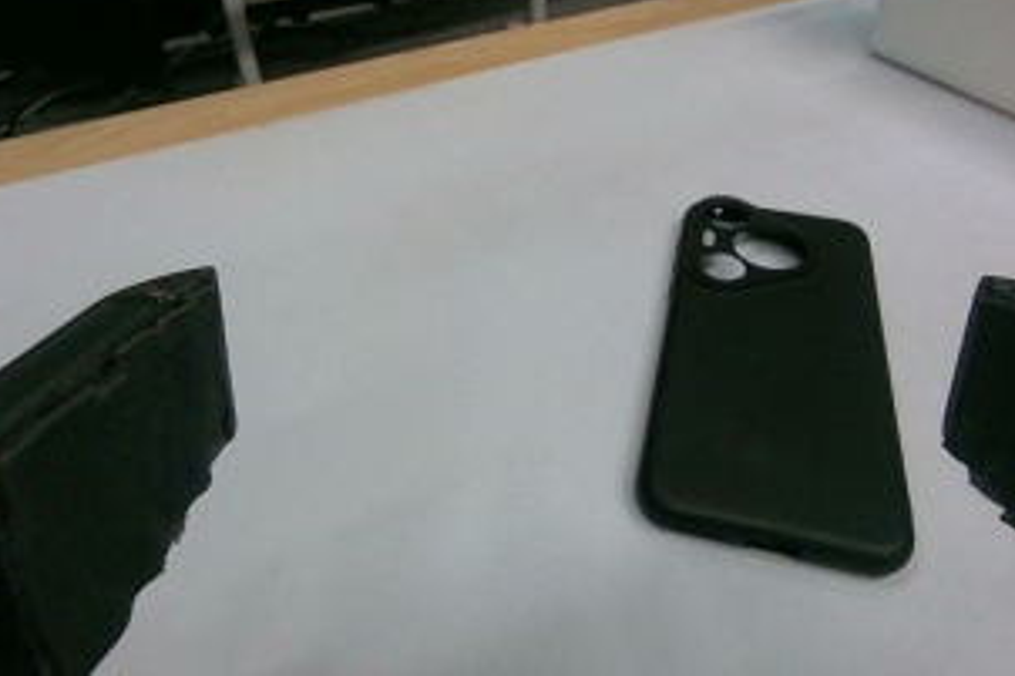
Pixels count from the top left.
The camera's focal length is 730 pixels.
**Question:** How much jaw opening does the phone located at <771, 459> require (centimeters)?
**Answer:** 7.5 cm, roughly.

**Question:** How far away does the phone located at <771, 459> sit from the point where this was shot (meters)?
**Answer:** Around 0.218 m.

